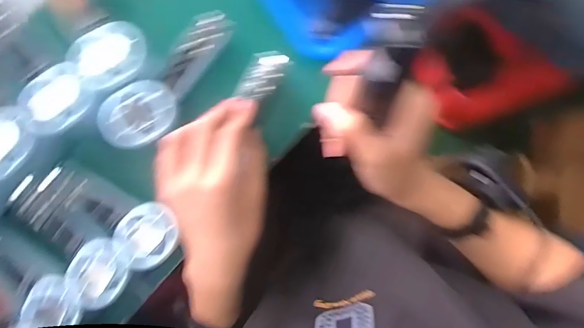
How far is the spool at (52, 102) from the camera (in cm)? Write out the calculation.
Edge pixels: (30, 129), (92, 84)
Real span ≈ 7.5 cm
Apparent span = sqrt((92 - 30)^2 + (129 - 84)^2) = 77 px
Focal length ≈ 360 px
Distance = focal length * real span / apparent span = 360 * 7.5 / 77 = 35.1 cm
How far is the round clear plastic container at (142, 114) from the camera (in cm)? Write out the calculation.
Edge pixels: (97, 113), (177, 113)
Real span ≈ 8.0 cm
Apparent span = 177 - 97 = 80 px
Distance = focal length * real span / apparent span = 360 * 8.0 / 80 = 36.0 cm
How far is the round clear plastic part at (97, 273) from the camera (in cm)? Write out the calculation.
Edge pixels: (69, 278), (124, 246)
Real span ≈ 6.4 cm
Apparent span = sqrt((124 - 69)^2 + (278 - 246)^2) = 64 px
Distance = focal length * real span / apparent span = 360 * 6.4 / 64 = 36.0 cm
